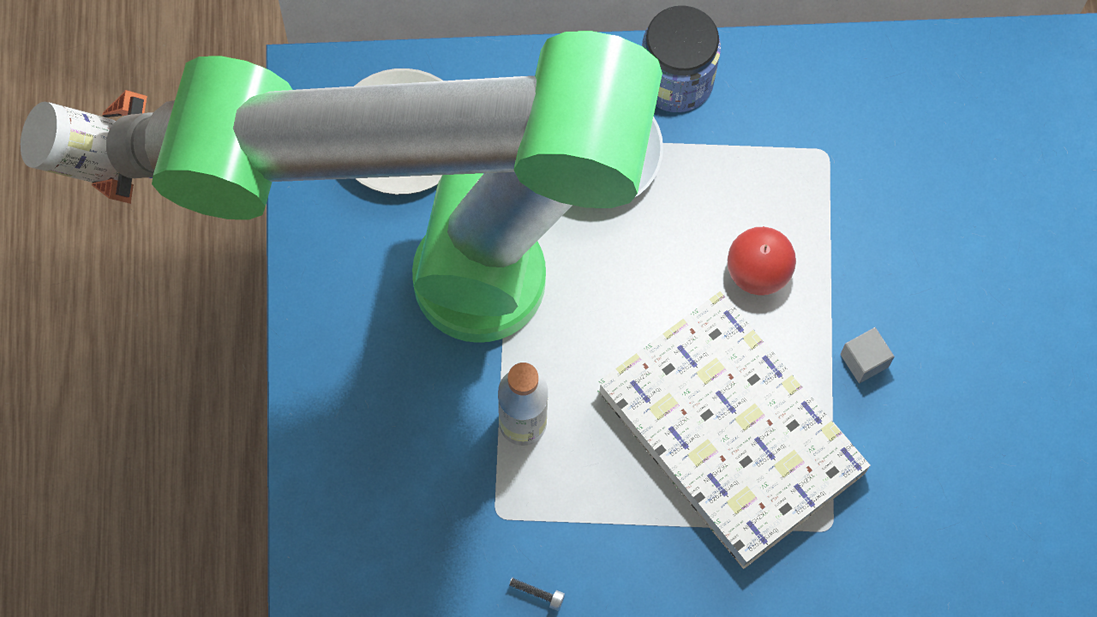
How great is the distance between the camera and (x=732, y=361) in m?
2.164

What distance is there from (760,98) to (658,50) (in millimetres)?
158

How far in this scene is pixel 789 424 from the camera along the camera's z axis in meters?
2.141

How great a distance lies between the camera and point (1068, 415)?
2.184m

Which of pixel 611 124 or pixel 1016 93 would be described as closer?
pixel 611 124

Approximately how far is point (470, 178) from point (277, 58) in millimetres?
347

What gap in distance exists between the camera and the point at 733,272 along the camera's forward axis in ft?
7.181

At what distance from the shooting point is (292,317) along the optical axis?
7.248ft

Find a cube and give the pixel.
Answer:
(866, 355)

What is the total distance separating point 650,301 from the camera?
7.284 feet

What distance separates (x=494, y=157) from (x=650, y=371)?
0.437 m

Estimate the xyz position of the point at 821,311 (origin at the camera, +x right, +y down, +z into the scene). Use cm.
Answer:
(29.1, 0.3, 221.9)

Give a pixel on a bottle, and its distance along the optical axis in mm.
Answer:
(67, 142), 2031 mm

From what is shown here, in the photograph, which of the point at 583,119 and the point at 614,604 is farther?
the point at 614,604

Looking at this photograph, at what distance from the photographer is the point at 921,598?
6.941 ft

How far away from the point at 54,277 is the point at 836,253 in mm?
1307

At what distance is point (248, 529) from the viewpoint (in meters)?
2.918

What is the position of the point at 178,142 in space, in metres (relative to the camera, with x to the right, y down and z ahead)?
(-0.335, -0.150, 1.885)
